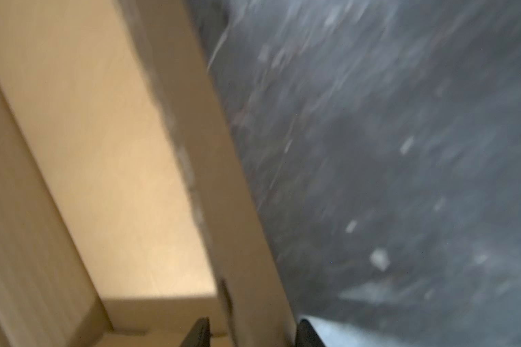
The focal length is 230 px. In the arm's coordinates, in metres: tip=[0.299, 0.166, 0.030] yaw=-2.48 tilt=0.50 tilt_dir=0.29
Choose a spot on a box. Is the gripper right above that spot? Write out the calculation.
Box: at (101, 238)
Where the gripper would land: (266, 302)
Gap right in the picture ≈ -0.110 m
Gap up in the picture ≈ 0.011 m
Picture right, in the arm's axes = (cos(yaw), sin(yaw)) = (cos(-2.48), sin(-2.48)) = (-0.789, -0.614)
Picture up, in the arm's axes = (-sin(yaw), cos(yaw)) = (0.614, -0.789)
Move = gap right · picture right + gap up · picture up = -0.110 · (-0.789, -0.614) + 0.011 · (0.614, -0.789) = (0.094, 0.059) m
Goal = tip + move = (0.299, 0.166) + (0.094, 0.059) = (0.393, 0.225) m
Distance to move = √(0.094² + 0.059²) = 0.111 m
Lined up (within 0.02 m)? 0.111 ≥ 0.02, so no
